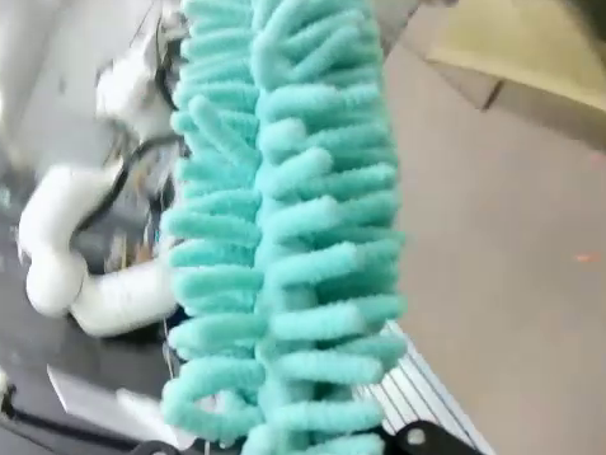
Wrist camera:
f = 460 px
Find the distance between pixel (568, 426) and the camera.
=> 43.1 cm.
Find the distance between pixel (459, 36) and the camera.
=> 60.5 cm.
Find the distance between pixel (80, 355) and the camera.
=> 352.5 cm.
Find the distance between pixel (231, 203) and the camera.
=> 11.7 cm.
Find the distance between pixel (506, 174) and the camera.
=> 65.7 cm.
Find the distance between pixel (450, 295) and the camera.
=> 67.2 cm.
